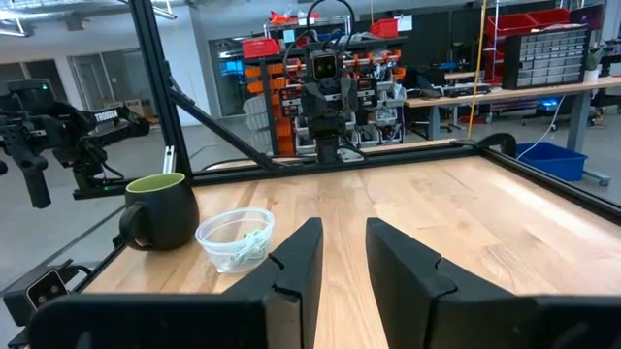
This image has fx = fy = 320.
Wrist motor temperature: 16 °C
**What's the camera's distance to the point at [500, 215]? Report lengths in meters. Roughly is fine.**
0.5 meters.

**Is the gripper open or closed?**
The gripper is open.

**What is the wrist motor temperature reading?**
The wrist motor temperature is 16 °C.

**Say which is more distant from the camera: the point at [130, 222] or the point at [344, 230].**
The point at [344, 230].

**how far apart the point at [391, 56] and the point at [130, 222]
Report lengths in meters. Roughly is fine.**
2.1 meters.

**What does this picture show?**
A robot gripper's view of a wooden tabletop with a dark mug and a clear plastic container on it, with another robot arm and a cluttered workshop in the background.

